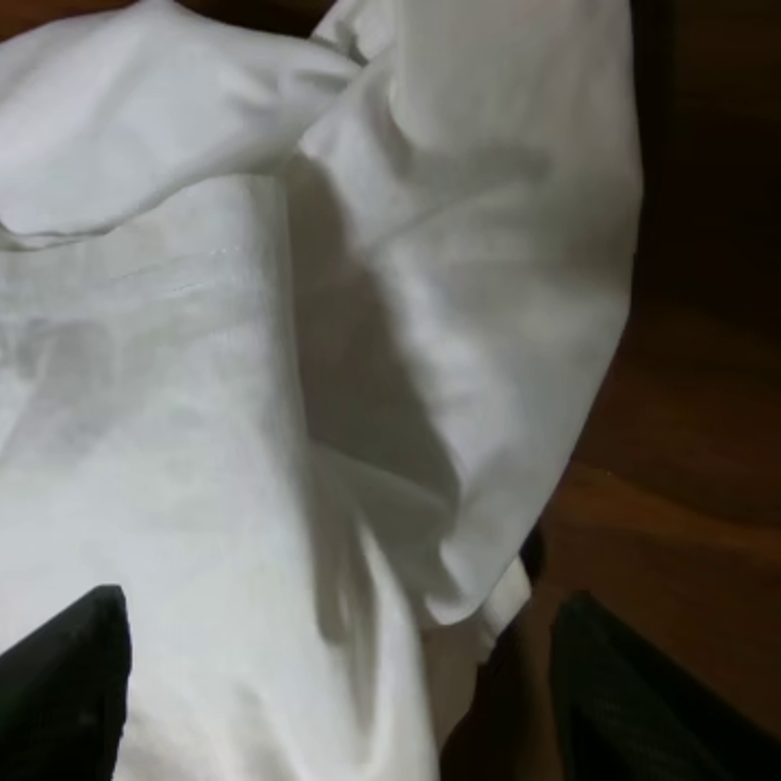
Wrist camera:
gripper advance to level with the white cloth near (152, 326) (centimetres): 7
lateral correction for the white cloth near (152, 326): left
